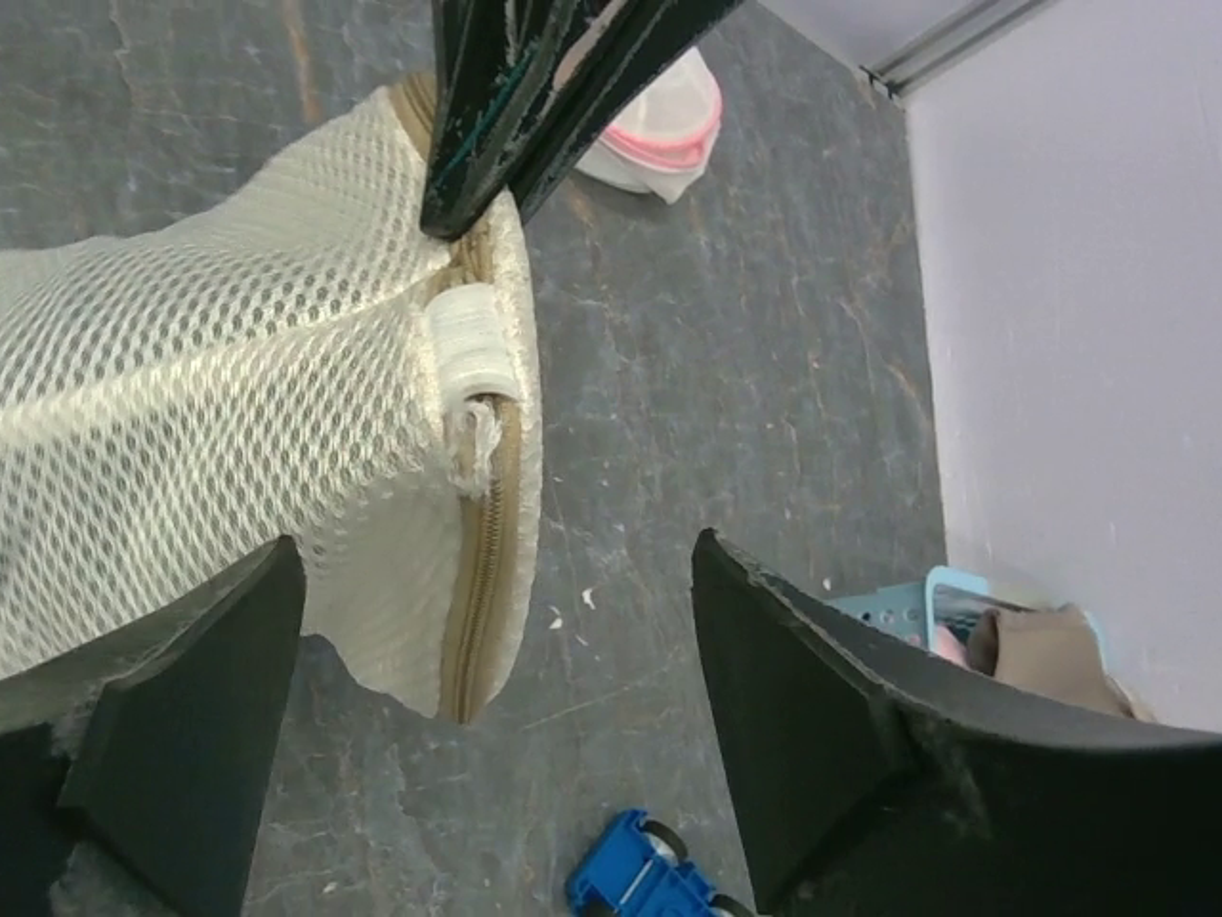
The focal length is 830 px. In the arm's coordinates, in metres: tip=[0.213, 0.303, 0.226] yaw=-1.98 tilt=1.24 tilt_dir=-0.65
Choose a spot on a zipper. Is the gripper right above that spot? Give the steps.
Zipper: at (489, 514)
Going straight down, the gripper lands at: (456, 564)
Offset right in the image: about 0.000 m
Offset up in the image: about 0.008 m
Image right, in the arm's axes = (cos(yaw), sin(yaw)) = (cos(-1.98), sin(-1.98)) = (-0.398, -0.917)
Image up, in the arm's axes = (-sin(yaw), cos(yaw)) = (0.917, -0.398)
Move = offset right * image right + offset up * image up = 0.000 * (-0.398, -0.917) + 0.008 * (0.917, -0.398) = (0.007, -0.003) m
Target = tip + move = (0.213, 0.303) + (0.007, -0.003) = (0.220, 0.300) m
Length of the move = sqrt(0.007^2 + (-0.003)^2) = 0.008 m
Lined up (within 0.02 m)? 0.008 < 0.02, so yes
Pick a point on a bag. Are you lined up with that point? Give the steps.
Bag: at (142, 402)
Going straight down, the gripper lands at: (456, 564)
Offset right in the image: about -0.054 m
Offset up in the image: about 0.036 m
Image right, in the arm's axes = (cos(yaw), sin(yaw)) = (cos(-1.98), sin(-1.98)) = (-0.398, -0.917)
Image up, in the arm's axes = (-sin(yaw), cos(yaw)) = (0.917, -0.398)
Move = offset right * image right + offset up * image up = -0.054 * (-0.398, -0.917) + 0.036 * (0.917, -0.398) = (0.055, 0.035) m
Target = tip + move = (0.213, 0.303) + (0.055, 0.035) = (0.268, 0.338) m
Length of the move = sqrt(0.055^2 + 0.035^2) = 0.065 m
Lined up (within 0.02 m)? 0.065 >= 0.02, so no
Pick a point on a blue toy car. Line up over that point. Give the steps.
Blue toy car: at (636, 879)
Going straight down, the gripper lands at: (456, 564)
Offset right in the image: about 0.209 m
Offset up in the image: about -0.108 m
Image right, in the arm's axes = (cos(yaw), sin(yaw)) = (cos(-1.98), sin(-1.98)) = (-0.398, -0.917)
Image up, in the arm's axes = (-sin(yaw), cos(yaw)) = (0.917, -0.398)
Move = offset right * image right + offset up * image up = 0.209 * (-0.398, -0.917) + (-0.108) * (0.917, -0.398) = (-0.182, -0.149) m
Target = tip + move = (0.213, 0.303) + (-0.182, -0.149) = (0.031, 0.154) m
Length of the move = sqrt((-0.182)^2 + (-0.149)^2) = 0.235 m
Lined up to begin with (within 0.02 m)? 0.235 >= 0.02, so no
